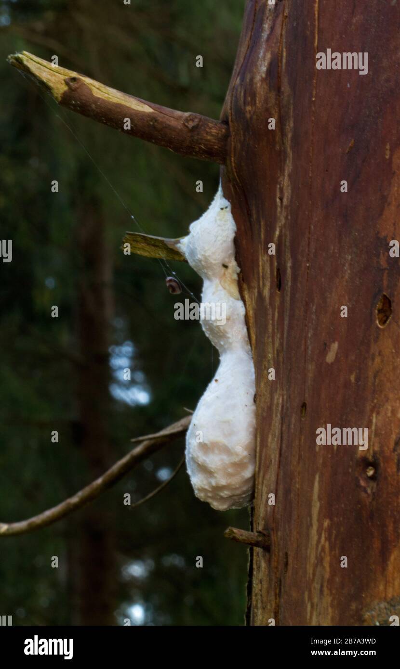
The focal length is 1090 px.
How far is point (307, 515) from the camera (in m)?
0.428
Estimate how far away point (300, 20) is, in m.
0.445
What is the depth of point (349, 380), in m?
0.419
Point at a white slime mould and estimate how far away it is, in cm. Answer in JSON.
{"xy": [232, 376], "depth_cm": 48.2}
